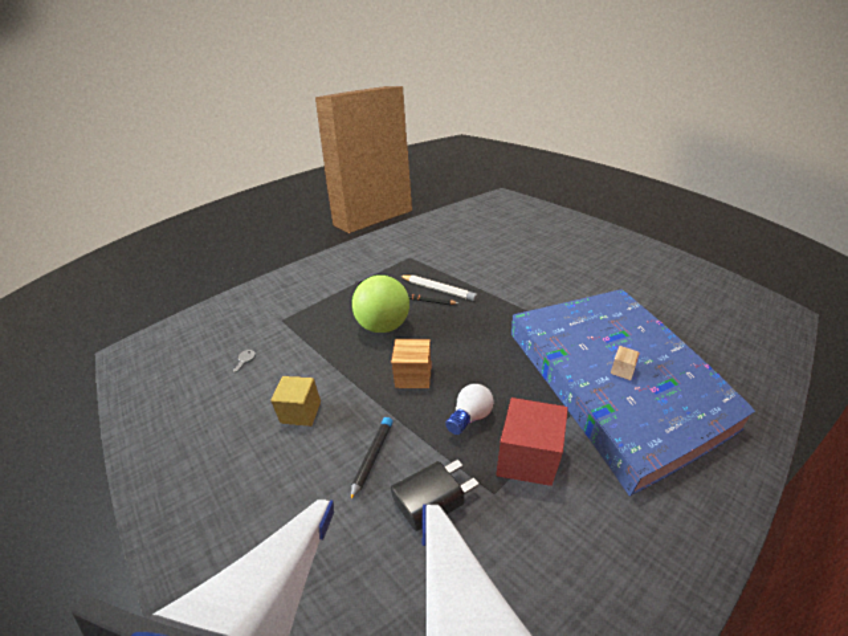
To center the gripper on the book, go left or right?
right
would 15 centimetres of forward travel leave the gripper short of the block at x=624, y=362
yes
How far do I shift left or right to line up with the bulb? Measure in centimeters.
right 5.4 centimetres
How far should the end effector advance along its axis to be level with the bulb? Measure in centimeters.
about 24.0 centimetres
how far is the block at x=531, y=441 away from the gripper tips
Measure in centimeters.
about 20.6 centimetres
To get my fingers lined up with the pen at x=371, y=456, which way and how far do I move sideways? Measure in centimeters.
left 3.1 centimetres
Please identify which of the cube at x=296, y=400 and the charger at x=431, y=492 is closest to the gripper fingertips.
the charger
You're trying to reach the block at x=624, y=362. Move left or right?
right
